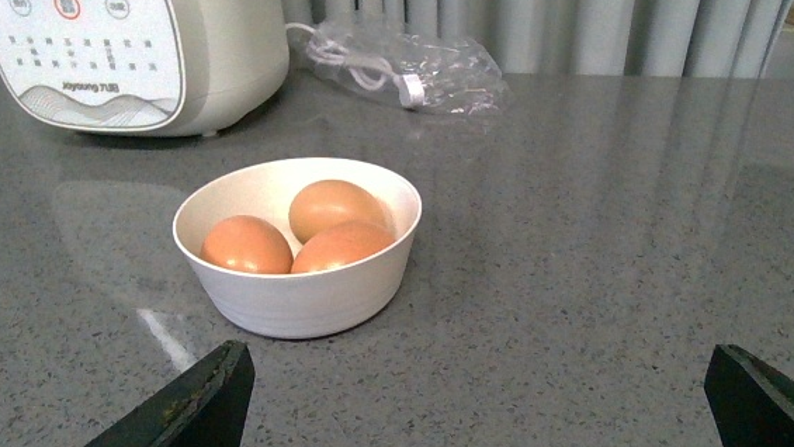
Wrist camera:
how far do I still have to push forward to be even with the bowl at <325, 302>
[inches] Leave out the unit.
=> 4.6
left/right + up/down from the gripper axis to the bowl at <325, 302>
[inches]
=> 2.0 to the left / 3.0 down
